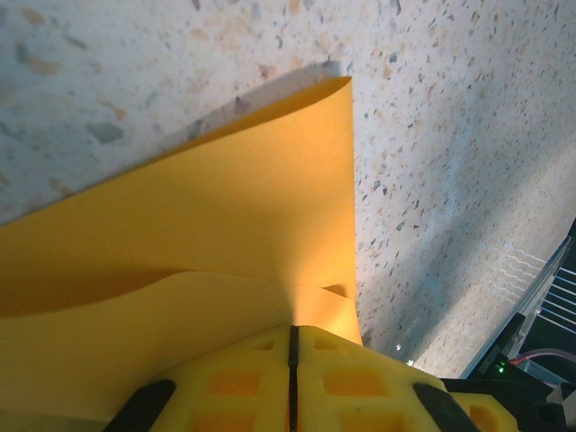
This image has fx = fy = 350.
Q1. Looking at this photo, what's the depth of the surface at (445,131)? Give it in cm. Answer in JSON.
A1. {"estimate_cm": 11.2}

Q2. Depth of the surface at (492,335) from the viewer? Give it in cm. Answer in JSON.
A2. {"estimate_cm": 37.3}

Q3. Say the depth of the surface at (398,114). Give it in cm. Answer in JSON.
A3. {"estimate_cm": 9.0}

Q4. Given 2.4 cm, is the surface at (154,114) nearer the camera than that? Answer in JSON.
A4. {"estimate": false}

